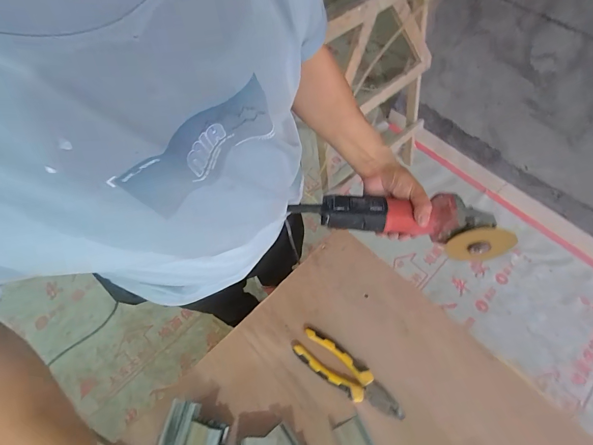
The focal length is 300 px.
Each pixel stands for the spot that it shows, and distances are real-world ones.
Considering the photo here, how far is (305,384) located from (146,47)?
19.80 inches

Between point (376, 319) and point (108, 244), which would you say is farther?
point (376, 319)

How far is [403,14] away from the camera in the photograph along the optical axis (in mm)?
884

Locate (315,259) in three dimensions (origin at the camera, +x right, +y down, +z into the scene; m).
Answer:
(0.038, 0.074, 0.589)

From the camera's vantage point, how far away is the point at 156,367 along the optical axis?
1.190 meters

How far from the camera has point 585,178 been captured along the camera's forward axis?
1.176 metres

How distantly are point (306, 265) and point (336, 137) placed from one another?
0.253 m

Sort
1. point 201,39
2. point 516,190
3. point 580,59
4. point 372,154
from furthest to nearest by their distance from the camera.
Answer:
point 516,190 → point 580,59 → point 372,154 → point 201,39

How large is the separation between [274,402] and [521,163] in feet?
4.705

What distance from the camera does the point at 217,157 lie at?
268 millimetres

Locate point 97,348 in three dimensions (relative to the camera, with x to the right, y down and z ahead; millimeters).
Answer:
(-808, 509, 1200)

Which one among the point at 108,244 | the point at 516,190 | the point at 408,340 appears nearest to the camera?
the point at 108,244

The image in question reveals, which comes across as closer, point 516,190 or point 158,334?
point 158,334

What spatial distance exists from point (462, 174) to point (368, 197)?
1.300 metres

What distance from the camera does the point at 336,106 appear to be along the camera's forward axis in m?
0.452

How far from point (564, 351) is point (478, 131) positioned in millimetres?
1008

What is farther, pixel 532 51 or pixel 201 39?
pixel 532 51

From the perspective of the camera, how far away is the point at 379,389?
47.9 cm

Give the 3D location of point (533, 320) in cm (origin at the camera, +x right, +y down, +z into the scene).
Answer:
(104.2, 43.1, 129.8)

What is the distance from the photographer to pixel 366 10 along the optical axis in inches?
31.71

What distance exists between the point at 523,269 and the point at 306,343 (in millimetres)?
1346

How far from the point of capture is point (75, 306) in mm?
1303

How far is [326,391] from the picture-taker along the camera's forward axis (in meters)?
0.489
